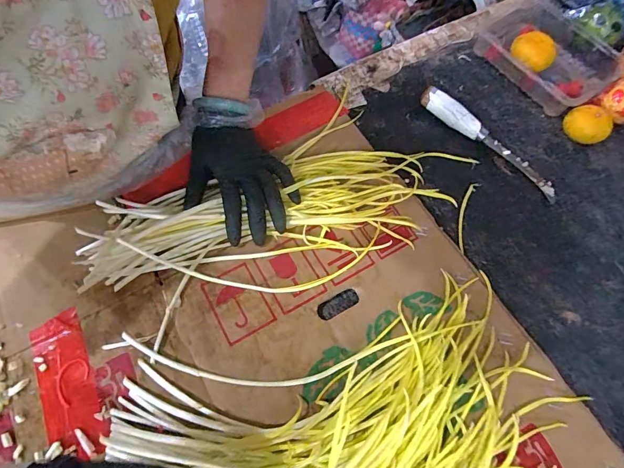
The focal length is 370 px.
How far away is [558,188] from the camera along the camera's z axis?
0.47 meters

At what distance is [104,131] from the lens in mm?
256

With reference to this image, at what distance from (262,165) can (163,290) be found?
0.17 meters

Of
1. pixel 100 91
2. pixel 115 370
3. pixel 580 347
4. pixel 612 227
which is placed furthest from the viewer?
pixel 612 227

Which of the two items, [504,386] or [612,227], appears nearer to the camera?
[504,386]

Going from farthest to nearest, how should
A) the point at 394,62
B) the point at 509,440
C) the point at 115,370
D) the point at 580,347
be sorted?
the point at 394,62
the point at 580,347
the point at 115,370
the point at 509,440

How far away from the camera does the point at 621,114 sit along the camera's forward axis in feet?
1.59

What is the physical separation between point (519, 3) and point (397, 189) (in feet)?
1.43

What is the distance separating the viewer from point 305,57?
3.598 feet

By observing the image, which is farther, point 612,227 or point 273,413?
point 612,227

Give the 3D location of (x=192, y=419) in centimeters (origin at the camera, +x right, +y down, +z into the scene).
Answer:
(-10.4, 16.0, 31.5)

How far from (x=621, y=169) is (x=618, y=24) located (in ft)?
0.72

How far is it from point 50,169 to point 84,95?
0.10 metres

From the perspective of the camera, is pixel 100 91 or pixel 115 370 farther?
pixel 115 370

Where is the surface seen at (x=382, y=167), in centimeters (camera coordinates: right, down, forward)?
(8.4, -8.1, 45.2)

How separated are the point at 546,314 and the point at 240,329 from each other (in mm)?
320

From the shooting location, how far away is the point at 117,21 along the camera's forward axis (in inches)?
8.12

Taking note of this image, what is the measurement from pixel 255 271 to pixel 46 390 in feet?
0.71

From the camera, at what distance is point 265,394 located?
340 millimetres

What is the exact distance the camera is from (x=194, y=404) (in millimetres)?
322

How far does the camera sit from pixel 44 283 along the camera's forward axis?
36.1cm

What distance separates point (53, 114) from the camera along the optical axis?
21.7cm

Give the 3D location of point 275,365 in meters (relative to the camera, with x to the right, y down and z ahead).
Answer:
(-0.036, 0.124, 0.348)
